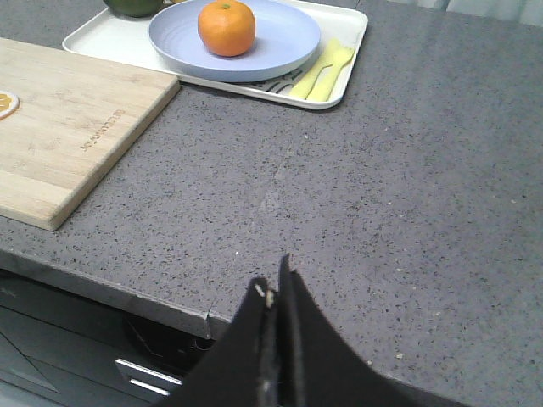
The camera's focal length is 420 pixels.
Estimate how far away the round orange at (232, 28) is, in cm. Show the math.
Actual span ≈ 7.1 cm
Edges: (198, 28), (254, 28)
Span in the image = 254 − 198 = 56 px
Depth = focal length × actual span ÷ span in the image = 420 × 7.1 ÷ 56 = 53.2 cm
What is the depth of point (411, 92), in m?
0.525
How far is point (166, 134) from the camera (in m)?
0.456
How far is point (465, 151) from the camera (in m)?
0.452
